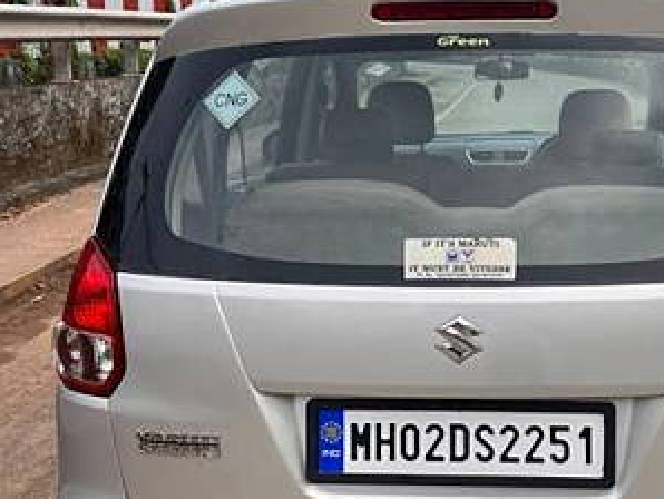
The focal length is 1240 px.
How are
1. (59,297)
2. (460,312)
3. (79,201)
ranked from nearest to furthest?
(460,312), (59,297), (79,201)

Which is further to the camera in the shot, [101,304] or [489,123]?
[489,123]

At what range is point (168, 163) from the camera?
2.57 m

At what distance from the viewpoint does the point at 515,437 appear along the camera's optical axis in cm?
229

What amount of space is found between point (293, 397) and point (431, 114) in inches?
33.3

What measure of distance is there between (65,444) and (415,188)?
88cm

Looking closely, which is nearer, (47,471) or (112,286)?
(112,286)

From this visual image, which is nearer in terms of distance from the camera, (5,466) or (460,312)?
(460,312)

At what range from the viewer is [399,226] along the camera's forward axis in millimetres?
2398

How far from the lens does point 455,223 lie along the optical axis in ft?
7.79

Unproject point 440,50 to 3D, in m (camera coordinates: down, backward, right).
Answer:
(-0.39, -2.45, 0.21)

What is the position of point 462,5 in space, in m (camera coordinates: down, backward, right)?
(-0.48, -2.44, 0.26)

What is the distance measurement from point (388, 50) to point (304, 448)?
2.59ft

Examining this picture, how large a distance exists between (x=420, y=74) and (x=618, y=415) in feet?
2.80

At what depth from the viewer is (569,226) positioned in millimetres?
2341

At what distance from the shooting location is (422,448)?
2314 mm

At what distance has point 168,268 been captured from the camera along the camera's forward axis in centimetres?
245

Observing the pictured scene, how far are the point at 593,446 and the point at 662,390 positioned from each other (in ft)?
0.54

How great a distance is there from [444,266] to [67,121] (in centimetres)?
940

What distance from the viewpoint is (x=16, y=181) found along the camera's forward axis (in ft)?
33.3

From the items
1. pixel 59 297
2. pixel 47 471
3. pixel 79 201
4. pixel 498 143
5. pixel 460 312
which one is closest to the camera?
pixel 460 312

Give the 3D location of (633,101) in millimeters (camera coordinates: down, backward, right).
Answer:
(-307, -2536, 622)

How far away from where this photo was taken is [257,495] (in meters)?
2.37
